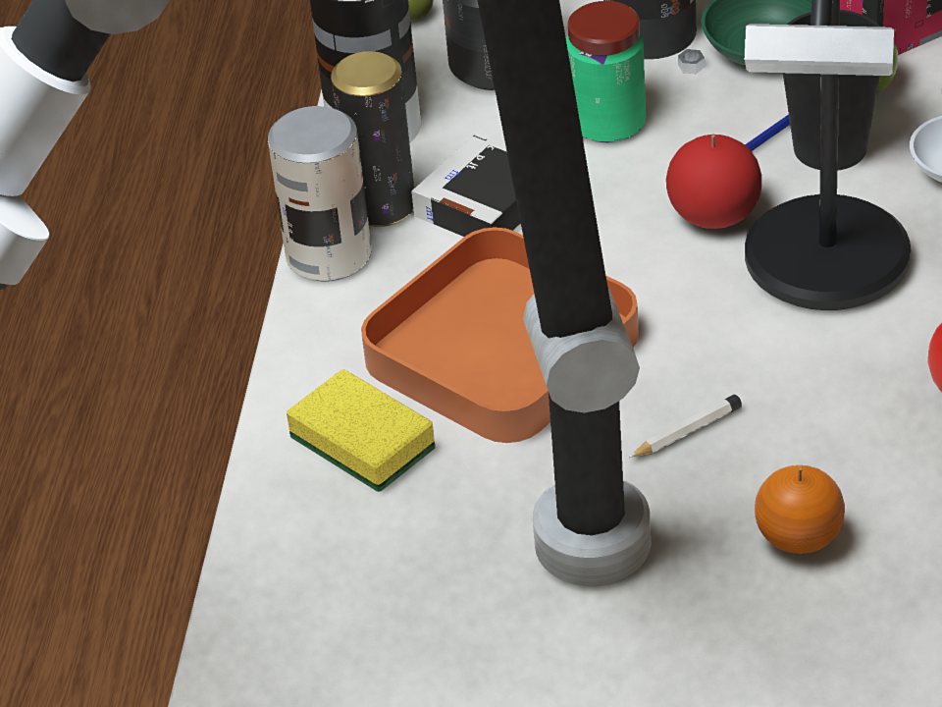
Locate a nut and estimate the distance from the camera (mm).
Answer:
(691, 61), 2282 mm

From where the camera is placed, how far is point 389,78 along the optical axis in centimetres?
208.7

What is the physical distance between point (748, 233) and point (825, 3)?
1.313ft

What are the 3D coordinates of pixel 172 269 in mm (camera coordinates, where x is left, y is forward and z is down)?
(342, 3217, -96)

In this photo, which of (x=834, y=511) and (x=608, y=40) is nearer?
(x=834, y=511)

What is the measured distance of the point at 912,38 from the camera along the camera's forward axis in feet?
7.486

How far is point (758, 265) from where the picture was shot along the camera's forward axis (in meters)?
2.079

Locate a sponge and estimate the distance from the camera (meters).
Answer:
(361,430), 1.965 meters

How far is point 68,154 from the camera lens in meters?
3.390

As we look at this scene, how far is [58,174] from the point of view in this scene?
3363mm

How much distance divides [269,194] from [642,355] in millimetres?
1329

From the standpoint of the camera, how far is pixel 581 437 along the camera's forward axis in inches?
70.96

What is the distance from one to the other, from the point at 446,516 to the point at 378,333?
0.187 m

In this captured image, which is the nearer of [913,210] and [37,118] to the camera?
[37,118]

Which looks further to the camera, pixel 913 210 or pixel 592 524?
pixel 913 210

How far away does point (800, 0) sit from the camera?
2311 millimetres

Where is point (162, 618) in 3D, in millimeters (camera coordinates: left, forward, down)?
(309, 2816, 265)

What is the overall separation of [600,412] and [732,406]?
21.9 cm

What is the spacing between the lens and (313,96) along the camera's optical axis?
3441 mm
